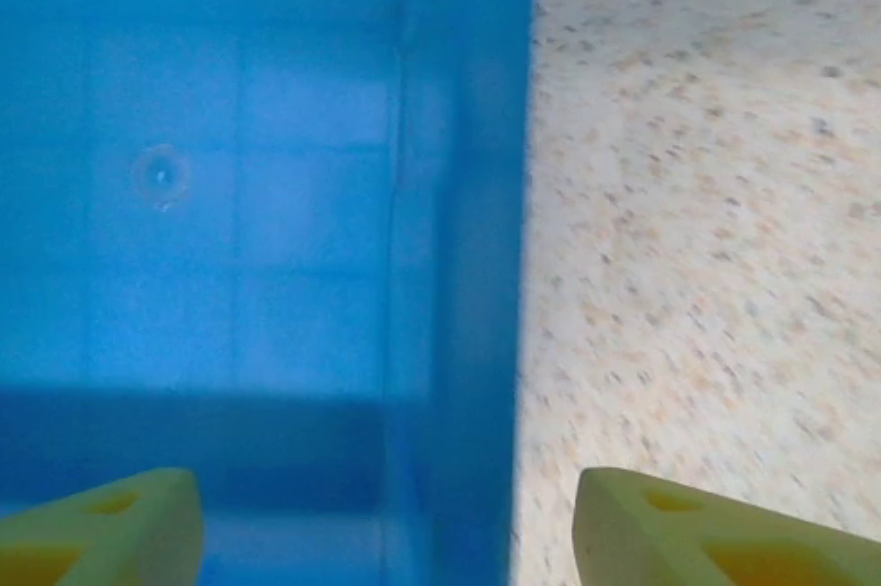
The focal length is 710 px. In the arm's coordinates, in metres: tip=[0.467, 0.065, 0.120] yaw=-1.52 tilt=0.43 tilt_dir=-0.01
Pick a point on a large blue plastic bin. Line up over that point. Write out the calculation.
Large blue plastic bin: pixel (164, 72)
Going straight down, the gripper lands at: (375, 357)
Offset right in the picture ≈ -0.055 m
Offset up in the picture ≈ 0.079 m
Picture right, in the arm's axes = (cos(yaw), sin(yaw)) = (cos(-1.52), sin(-1.52)) = (0.051, -0.999)
Picture up, in the arm's axes = (-sin(yaw), cos(yaw)) = (0.999, 0.051)
Move = offset right · picture right + offset up · picture up = -0.055 · (0.051, -0.999) + 0.079 · (0.999, 0.051) = (0.076, 0.059) m
Goal = tip + move = (0.467, 0.065) + (0.076, 0.059) = (0.543, 0.124) m
Distance to move = √(0.076² + 0.059²) = 0.096 m
Lined up before the move (within 0.02 m)? 0.096 ≥ 0.02, so no
